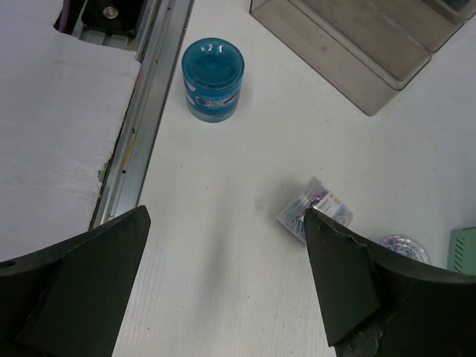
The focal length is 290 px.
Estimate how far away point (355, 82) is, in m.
0.39
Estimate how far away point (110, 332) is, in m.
0.11
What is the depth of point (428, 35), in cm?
42.8
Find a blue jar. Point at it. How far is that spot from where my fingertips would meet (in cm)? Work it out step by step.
Where the fingertips would meet: pixel (225, 215), depth ~ 14.9 cm
Blue jar: pixel (213, 77), depth ~ 29.5 cm
Forward = object depth - fingertip depth = 29.5 - 14.9 = 14.6 cm
Right of the fingertips ~ -1.9 cm
Down from the fingertips ~ -12.3 cm
Straight-line distance = sqrt(forward**2 + right**2 + down**2) = sqrt(14.6**2 + (-1.9)**2 + (-12.3)**2) = 19.2 cm
